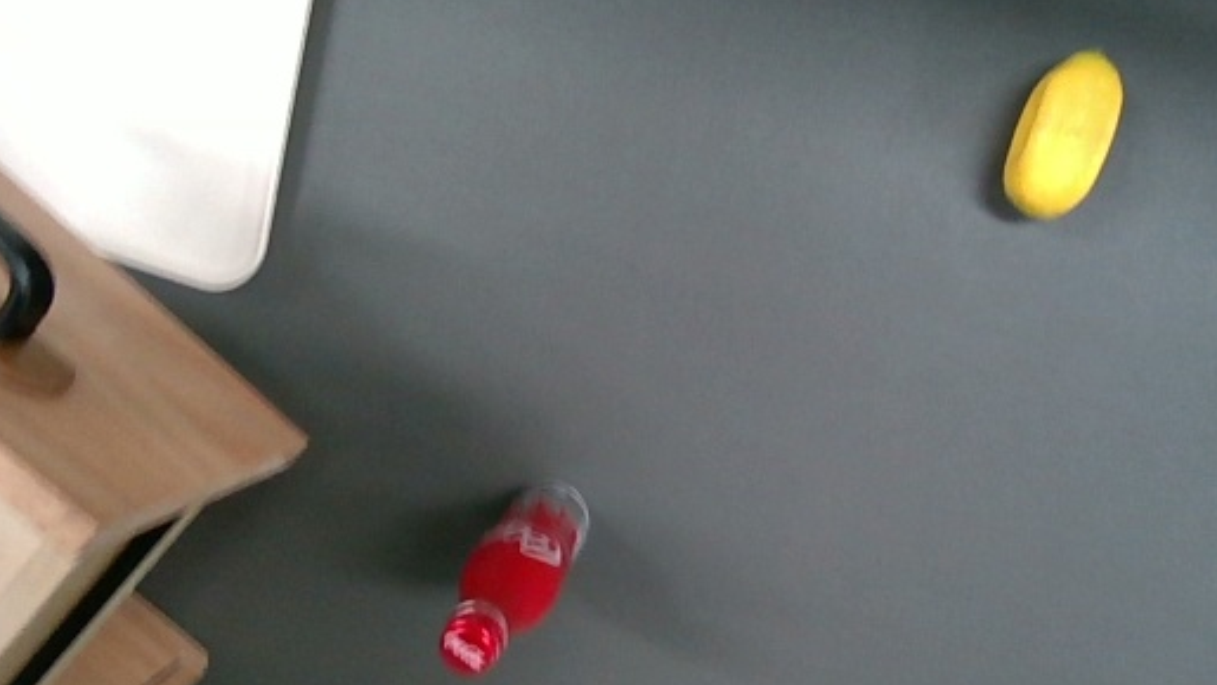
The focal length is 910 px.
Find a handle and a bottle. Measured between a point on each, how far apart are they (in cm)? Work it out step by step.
Handle: pixel (29, 277), depth: about 30.0 cm
Bottle: pixel (513, 575), depth: about 46.9 cm
Difference in the image plane: about 17.6 cm
Depth difference = 46.9 - 30.0 = 16.9 cm
Total distance = sqrt(difference in the image plane^2 + depth difference^2) = sqrt(17.6^2 + 16.9^2) = 24.4 cm
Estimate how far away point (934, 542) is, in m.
0.600
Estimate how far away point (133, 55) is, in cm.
53.5
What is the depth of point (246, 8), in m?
0.526
